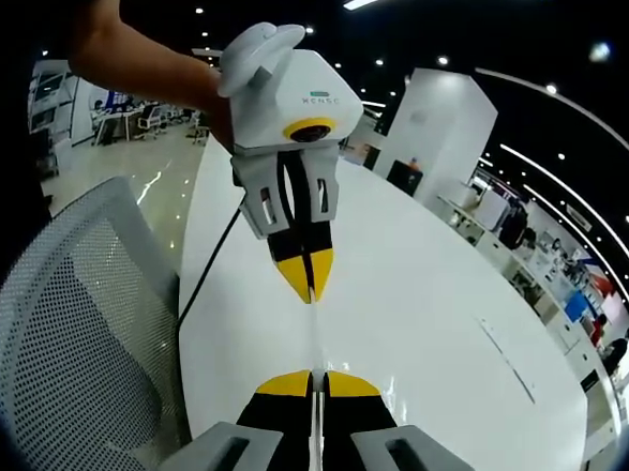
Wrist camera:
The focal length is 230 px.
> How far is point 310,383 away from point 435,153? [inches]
107.2 inches
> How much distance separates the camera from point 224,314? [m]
0.251 meters
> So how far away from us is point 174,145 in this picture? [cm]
355.9 centimeters
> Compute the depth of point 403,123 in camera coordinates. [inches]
103.4 inches
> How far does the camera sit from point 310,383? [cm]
8.2 centimeters
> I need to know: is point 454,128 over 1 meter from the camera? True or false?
true
